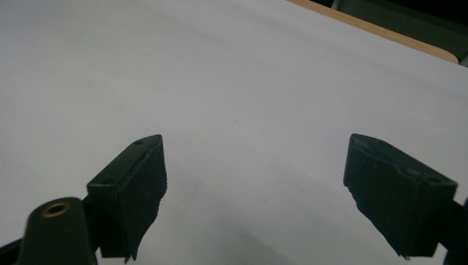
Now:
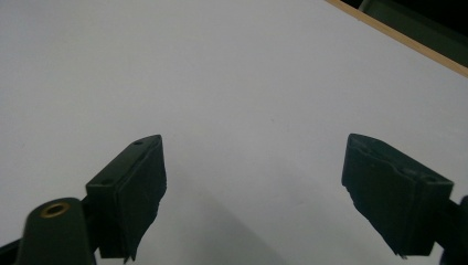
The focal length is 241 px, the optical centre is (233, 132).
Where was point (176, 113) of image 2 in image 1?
[138, 127]
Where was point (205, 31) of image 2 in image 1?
[167, 44]
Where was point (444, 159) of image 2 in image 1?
[415, 136]
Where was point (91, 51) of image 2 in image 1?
[50, 78]
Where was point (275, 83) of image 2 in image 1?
[239, 85]
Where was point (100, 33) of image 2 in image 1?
[60, 60]
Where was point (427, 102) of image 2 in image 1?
[395, 83]
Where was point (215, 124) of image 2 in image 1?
[179, 132]
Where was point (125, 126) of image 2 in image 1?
[86, 146]
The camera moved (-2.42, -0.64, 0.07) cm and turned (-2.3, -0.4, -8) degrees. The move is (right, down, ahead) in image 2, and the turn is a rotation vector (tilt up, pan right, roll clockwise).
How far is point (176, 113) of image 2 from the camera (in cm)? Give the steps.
Same point in image 1: (138, 127)
Lens distortion: small
Corrected for the turn = (138, 127) rotated by (2.3, 0.4, 8) degrees = (142, 104)
Shift in x = 142 - 176 = -34 px
Pixels from centre = 142 - 233 = -91 px
Depth = (focal length * move right - pixels from centre * move ahead) / shift = (241 * (-2.42) - (-91) * 0.07) / (-34) = (-583.22 - (-6.37)) / (-34) = -576.85 / (-34) = 17.0 cm
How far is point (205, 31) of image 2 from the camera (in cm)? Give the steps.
Same point in image 1: (167, 44)
Lens distortion: small
Corrected for the turn = (167, 44) rotated by (2.3, 0.4, 8) degrees = (181, 25)
Shift in x = 181 - 205 = -24 px
Pixels from centre = 181 - 233 = -52 px
Depth = (focal length * move right - pixels from centre * move ahead) / shift = (241 * (-2.42) - (-52) * 0.07) / (-24) = (-583.22 - (-3.64)) / (-24) = -579.58 / (-24) = 24.1 cm
